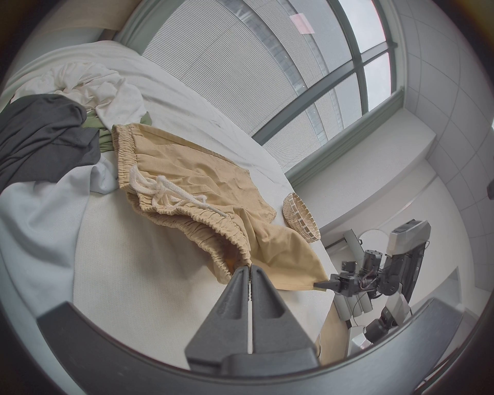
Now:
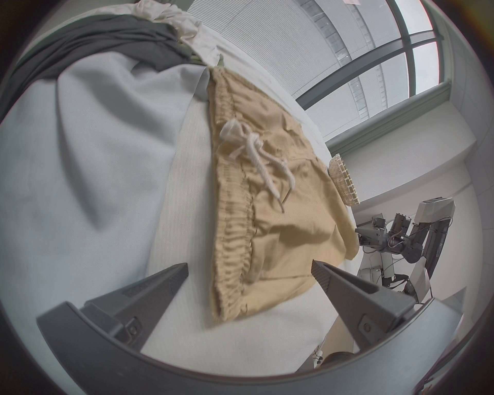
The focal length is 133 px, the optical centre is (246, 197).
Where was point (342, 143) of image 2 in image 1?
[303, 170]
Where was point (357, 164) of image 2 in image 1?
[320, 188]
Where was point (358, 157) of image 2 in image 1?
[320, 181]
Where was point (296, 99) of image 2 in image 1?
[253, 136]
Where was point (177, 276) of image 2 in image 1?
on the gripper
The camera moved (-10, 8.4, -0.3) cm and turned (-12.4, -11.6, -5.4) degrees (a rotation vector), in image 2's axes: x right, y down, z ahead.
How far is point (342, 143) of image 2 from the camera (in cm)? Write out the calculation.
In image 1: (303, 170)
Lens distortion: too large to triangulate
Depth by eye ≈ 146.6 cm
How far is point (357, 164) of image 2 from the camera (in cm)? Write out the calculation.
In image 1: (320, 188)
Lens distortion: too large to triangulate
Depth by eye ≈ 153.3 cm
